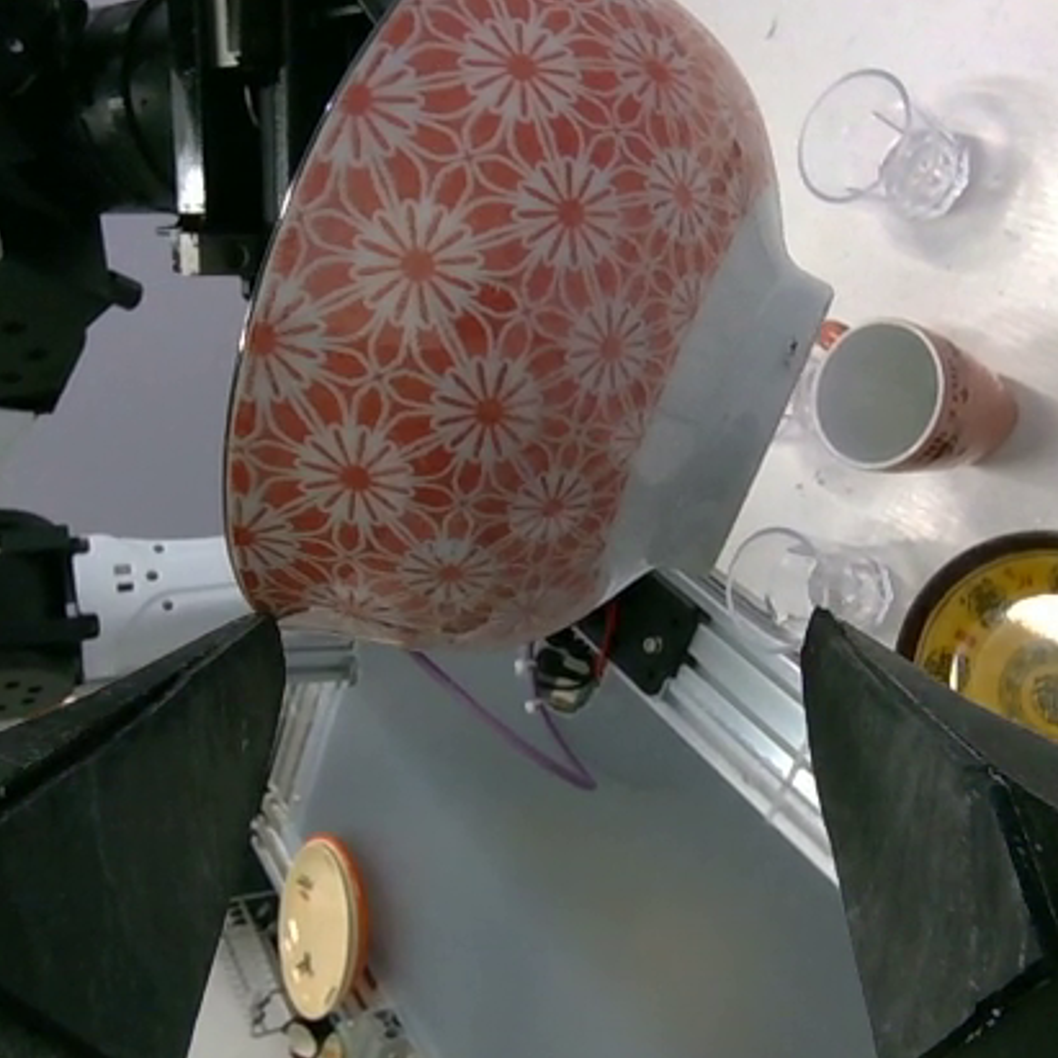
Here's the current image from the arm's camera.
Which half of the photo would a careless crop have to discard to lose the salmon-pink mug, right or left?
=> right
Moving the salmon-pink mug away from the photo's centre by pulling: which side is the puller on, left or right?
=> right
